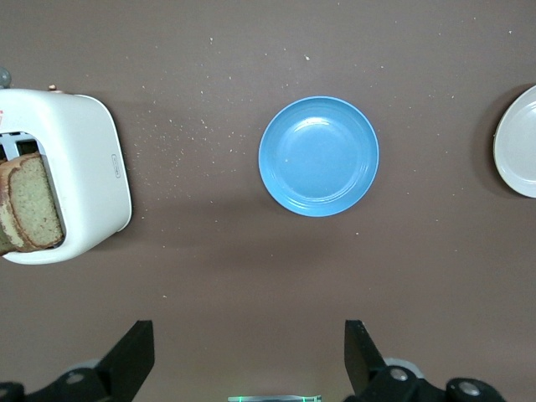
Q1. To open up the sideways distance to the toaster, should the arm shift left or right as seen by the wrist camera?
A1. right

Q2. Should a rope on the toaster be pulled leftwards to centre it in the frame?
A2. no

